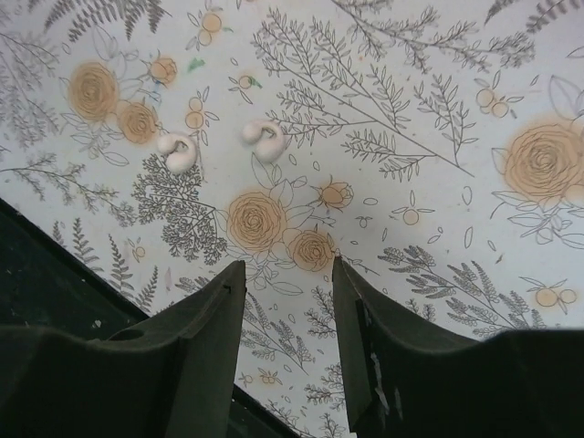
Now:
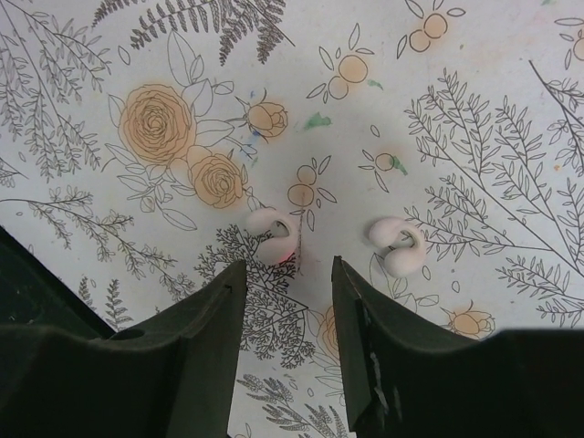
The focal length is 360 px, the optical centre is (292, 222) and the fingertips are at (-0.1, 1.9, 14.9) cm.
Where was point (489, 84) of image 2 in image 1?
[300, 11]
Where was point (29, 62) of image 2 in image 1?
[6, 67]
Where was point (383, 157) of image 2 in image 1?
[243, 79]
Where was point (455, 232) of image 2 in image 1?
[305, 122]
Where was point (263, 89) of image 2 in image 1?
[157, 50]
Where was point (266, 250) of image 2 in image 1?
[176, 166]
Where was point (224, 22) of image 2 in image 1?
[125, 11]
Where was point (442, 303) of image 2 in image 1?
[309, 182]
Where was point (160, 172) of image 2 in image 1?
[99, 126]
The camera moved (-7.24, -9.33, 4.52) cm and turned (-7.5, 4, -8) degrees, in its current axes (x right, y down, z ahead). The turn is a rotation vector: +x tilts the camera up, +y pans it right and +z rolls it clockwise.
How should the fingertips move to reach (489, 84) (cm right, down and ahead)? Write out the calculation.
Same point in image 1: (300, 11)
Lens distortion: small
Without the rotation = (300, 11) rotated by (7.5, -4, 8) degrees = (310, -56)
Shift in x = 310 − 489 = -179 px
Pixels from centre = 310 − 292 = 18 px
Depth = (focal length × move right − pixels from centre × move ahead) ÷ shift = (360 × (-7.24) − 18 × 4.52) ÷ (-179) = (-2606.4 − 81.36) ÷ (-179) = -2687.76 ÷ (-179) = 15.0 cm
Right of the camera ≈ 8.3 cm
Down from the camera ≈ -5.9 cm
Offset = (right, down, depth) − fingertips = (8.3, -5.9, 15.0) − (-0.1, 1.9, 14.9) = (8.4, -7.8, 0.1) cm
Between the fingers? no
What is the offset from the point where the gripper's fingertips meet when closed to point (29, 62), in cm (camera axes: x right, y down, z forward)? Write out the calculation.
Same point in image 1: (6, 67)
Lens distortion: small
Without the rotation = (6, 67) rotated by (7.5, -4, 8) degrees = (-31, -52)
Shift in y = -52 − 62 = -114 px
Pixels from centre = -52 − 222 = -274 px
Depth = (focal length × move down − pixels from centre × move ahead) ÷ shift = (360 × (-9.33) − (-274) × 4.52) ÷ (-114) = (-3358.8 − (-1238.48)) ÷ (-114) = -2120.32 ÷ (-114) = 18.6 cm
Right of the camera ≈ -13.8 cm
Down from the camera ≈ -8.4 cm
Offset = (right, down, depth) − fingertips = (-13.8, -8.4, 18.6) − (-0.1, 1.9, 14.9) = (-13.7, -10.3, 3.7) cm
Between the fingers? no
